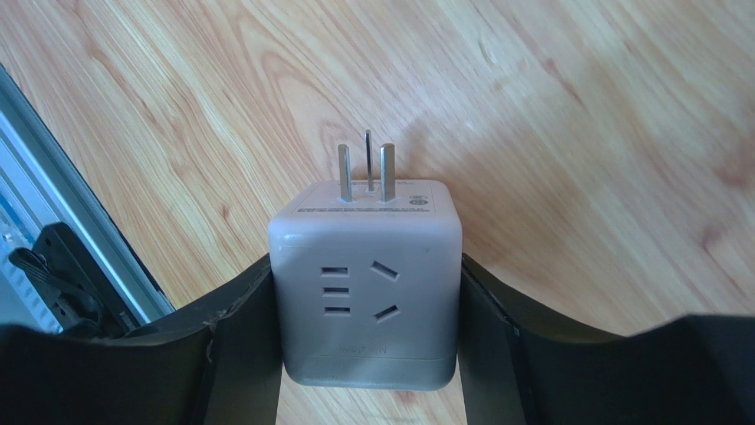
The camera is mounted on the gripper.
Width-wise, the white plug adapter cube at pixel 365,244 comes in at 5.2cm.
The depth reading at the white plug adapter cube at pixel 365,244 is 10.0cm.
